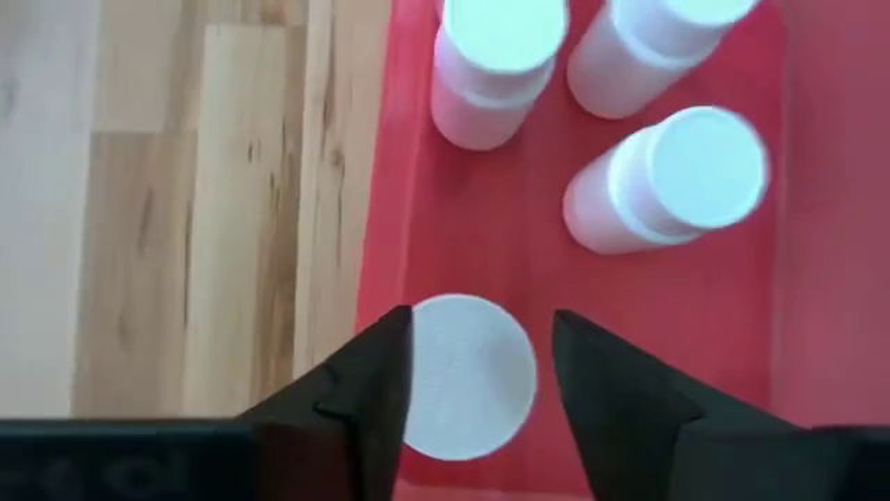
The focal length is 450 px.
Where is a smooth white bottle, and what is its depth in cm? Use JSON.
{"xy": [502, 35], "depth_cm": 12.8}
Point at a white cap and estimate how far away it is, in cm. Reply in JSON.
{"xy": [474, 377], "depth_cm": 12.3}
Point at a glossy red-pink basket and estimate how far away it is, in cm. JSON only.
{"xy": [755, 305], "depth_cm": 20.0}
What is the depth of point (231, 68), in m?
0.194
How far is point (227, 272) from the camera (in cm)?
18.7
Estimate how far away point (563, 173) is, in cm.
19.9
